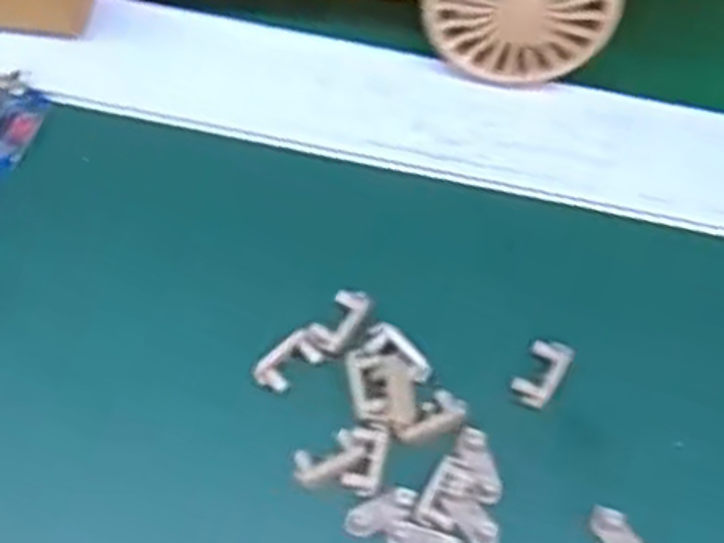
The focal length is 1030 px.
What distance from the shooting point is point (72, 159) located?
1.008ft

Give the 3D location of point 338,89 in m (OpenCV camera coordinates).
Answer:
(-0.007, -0.057, 0.320)

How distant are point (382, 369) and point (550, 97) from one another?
4.42 inches

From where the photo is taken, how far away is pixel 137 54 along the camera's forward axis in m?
0.323

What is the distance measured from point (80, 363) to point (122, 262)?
0.111 feet

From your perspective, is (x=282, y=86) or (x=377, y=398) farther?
(x=282, y=86)

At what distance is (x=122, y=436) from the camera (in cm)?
32.5

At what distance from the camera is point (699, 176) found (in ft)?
1.030

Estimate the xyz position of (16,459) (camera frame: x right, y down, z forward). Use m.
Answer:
(-0.105, 0.057, 0.312)

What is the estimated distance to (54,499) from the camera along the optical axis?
31.7 centimetres

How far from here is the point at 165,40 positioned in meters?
0.326

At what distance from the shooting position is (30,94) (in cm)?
30.6

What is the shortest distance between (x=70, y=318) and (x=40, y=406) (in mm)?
28

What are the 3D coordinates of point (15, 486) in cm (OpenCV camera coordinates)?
(-10.5, 6.5, 31.2)

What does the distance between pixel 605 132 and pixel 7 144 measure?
0.182 metres

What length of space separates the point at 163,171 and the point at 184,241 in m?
0.023

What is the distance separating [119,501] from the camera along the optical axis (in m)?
0.324

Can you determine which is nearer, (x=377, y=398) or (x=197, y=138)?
(x=377, y=398)

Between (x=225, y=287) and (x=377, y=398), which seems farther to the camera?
(x=225, y=287)

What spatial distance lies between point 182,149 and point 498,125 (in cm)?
9.8

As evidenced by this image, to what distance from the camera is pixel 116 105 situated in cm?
31.5
